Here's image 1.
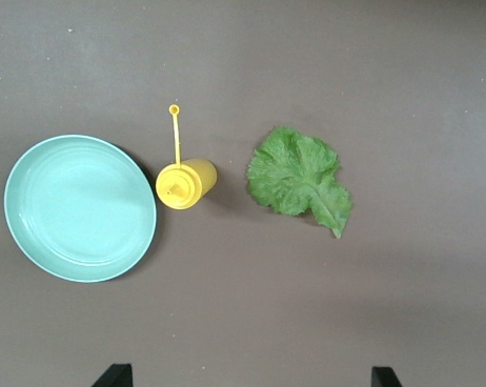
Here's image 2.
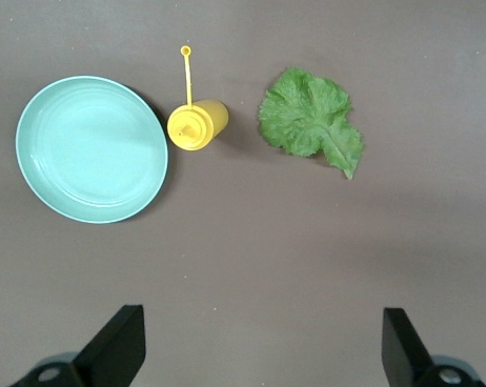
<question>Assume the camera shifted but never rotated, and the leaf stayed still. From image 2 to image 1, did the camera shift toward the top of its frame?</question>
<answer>yes</answer>
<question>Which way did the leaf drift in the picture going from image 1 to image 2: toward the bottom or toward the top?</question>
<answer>toward the top</answer>
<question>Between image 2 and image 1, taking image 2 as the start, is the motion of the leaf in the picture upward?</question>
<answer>no</answer>
